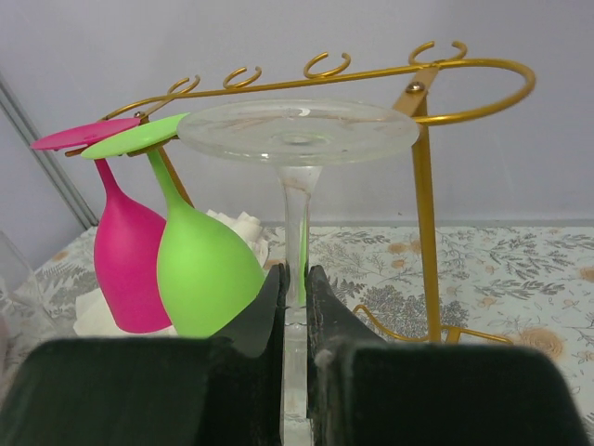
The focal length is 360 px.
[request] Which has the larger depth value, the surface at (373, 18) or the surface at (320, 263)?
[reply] It's the surface at (320, 263).
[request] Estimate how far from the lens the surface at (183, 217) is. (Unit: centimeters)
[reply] 24.7 cm or so.
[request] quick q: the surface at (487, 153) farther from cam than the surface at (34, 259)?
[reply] no
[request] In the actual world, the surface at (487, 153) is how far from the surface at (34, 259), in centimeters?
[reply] Estimated: 100.5 cm.
